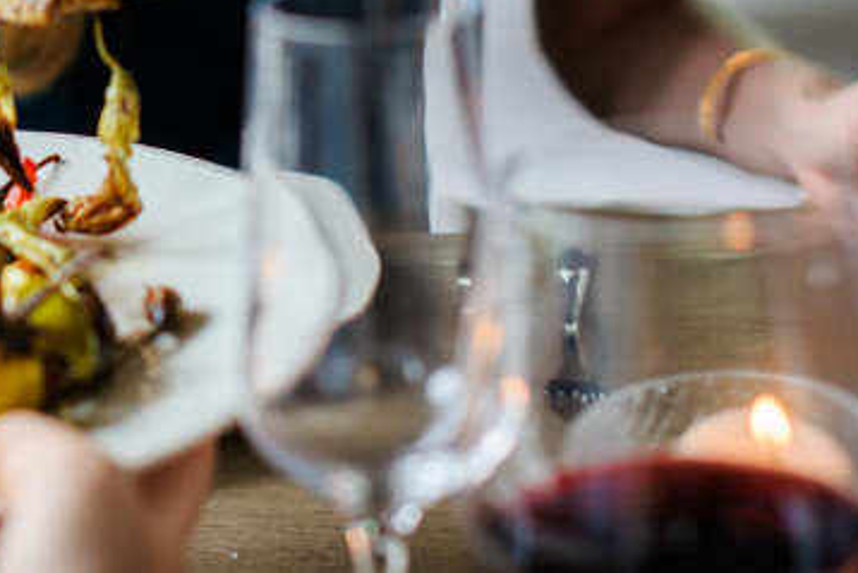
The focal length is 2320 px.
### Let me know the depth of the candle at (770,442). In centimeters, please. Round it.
70 centimeters

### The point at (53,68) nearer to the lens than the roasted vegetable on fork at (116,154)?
no

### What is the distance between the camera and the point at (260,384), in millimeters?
667 millimeters

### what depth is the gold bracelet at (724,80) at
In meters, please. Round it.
1.24 meters

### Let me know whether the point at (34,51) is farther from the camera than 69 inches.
no

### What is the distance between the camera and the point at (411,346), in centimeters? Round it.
68 centimeters

